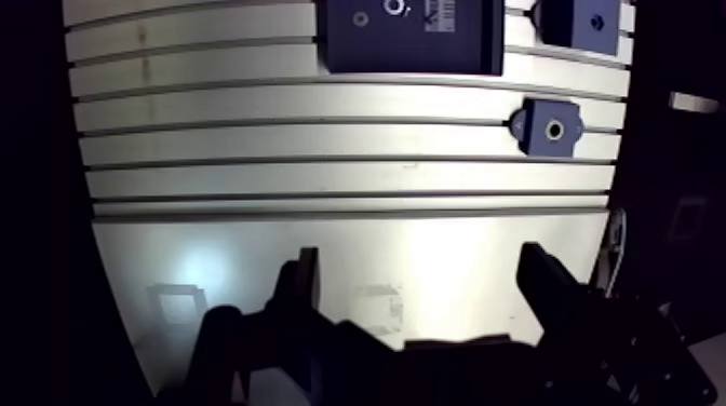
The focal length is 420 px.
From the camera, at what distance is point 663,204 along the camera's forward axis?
5.540 ft

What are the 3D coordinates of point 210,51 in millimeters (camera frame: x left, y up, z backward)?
(166, 189, -457)

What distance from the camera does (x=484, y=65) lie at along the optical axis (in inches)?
18.32

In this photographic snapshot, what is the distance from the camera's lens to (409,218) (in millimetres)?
553

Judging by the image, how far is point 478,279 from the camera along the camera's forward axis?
1.981ft

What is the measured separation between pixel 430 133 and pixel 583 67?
0.804 feet

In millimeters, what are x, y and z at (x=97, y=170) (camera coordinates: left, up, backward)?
(354, 53, -510)

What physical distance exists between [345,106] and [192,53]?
200mm

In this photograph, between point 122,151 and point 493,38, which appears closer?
point 493,38

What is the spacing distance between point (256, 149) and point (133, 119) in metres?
0.173

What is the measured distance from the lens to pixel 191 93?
47.7cm

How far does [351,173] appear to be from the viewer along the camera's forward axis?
0.532 metres

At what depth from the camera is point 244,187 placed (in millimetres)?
532

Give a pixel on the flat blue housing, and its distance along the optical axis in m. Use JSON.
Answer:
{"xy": [552, 127], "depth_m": 0.503}

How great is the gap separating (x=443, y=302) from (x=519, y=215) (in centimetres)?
17.8

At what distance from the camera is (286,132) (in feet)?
1.659

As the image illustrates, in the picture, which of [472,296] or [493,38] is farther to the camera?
[472,296]

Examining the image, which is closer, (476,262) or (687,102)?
(476,262)
